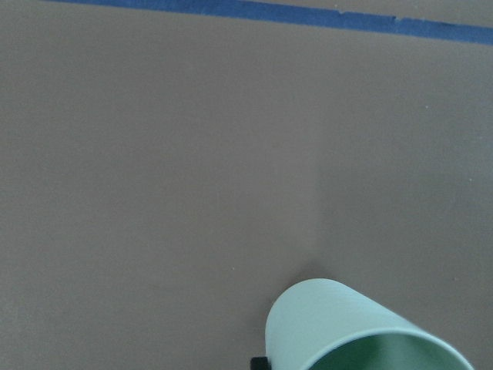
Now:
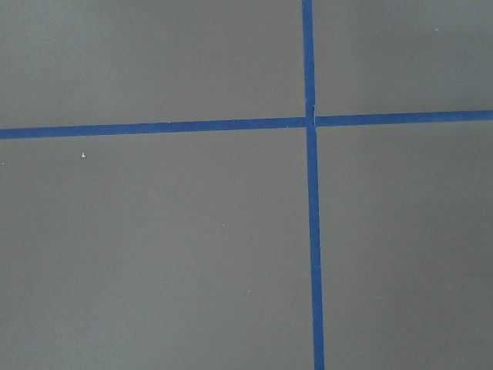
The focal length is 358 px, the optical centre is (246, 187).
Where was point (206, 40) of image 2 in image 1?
out of view
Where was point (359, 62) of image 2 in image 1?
out of view
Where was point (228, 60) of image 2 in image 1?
out of view
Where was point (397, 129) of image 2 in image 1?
[57, 12]
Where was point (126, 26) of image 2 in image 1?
out of view
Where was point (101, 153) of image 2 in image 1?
out of view
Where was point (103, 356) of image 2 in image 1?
out of view
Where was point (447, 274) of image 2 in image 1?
[129, 283]
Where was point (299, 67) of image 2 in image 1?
out of view
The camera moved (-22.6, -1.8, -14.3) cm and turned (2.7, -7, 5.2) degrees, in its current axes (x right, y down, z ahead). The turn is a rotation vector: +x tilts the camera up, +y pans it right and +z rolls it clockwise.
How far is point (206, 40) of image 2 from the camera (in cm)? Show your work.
In image 1: out of view, so can't triangulate
Depth by eye ≈ 34.7 cm
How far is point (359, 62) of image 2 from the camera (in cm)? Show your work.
In image 1: out of view, so can't triangulate
Depth by eye ≈ 34.3 cm
